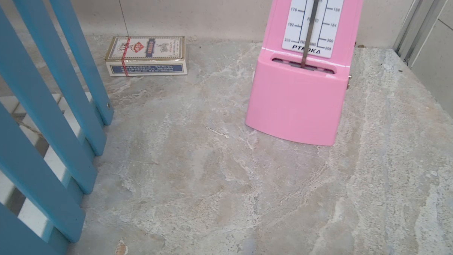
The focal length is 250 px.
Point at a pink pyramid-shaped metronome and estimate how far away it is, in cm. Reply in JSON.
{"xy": [296, 102], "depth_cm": 22.5}
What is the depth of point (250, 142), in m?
0.246
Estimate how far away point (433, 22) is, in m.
0.390
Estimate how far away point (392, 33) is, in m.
0.429
